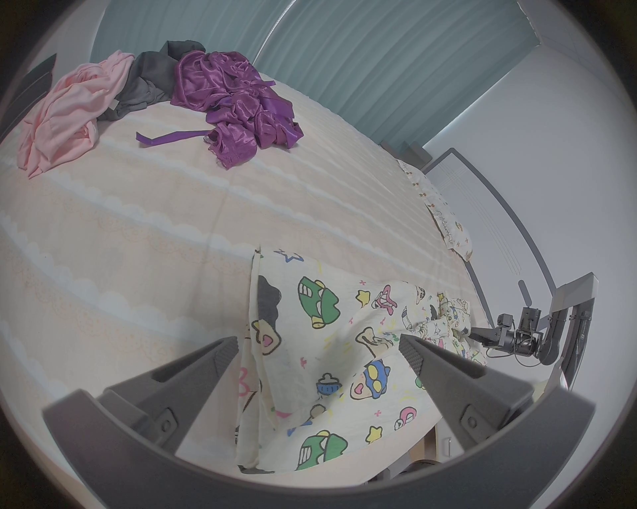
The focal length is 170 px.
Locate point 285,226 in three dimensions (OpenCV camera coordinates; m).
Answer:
(-0.037, -0.033, 0.196)

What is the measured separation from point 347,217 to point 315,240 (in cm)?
9.8

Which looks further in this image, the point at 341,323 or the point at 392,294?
the point at 392,294

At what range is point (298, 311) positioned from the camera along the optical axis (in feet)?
0.44

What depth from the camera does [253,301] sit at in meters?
0.12

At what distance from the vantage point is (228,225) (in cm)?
15.5

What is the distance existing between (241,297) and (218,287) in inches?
0.76

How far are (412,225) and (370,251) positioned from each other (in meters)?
0.31

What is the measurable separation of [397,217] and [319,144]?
0.926 feet

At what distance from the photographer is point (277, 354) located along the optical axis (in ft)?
0.34

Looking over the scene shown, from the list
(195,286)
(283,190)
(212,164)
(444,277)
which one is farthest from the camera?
(444,277)

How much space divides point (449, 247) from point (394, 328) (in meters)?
0.73

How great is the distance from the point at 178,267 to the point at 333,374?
144mm

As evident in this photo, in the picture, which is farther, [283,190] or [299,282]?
[283,190]

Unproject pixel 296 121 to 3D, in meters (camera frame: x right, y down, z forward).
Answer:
(-0.061, -0.380, 0.411)

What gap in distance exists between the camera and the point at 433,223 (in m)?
0.74

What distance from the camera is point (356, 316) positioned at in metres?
0.17

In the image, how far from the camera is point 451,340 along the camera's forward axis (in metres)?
0.25

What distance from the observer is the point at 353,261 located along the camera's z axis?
0.23 meters

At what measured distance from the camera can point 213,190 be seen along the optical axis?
16.2cm

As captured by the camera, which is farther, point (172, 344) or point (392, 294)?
point (392, 294)

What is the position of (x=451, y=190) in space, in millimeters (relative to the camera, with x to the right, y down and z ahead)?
(1051, -508, 1088)

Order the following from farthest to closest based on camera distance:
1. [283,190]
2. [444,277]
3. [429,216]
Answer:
[429,216] → [444,277] → [283,190]
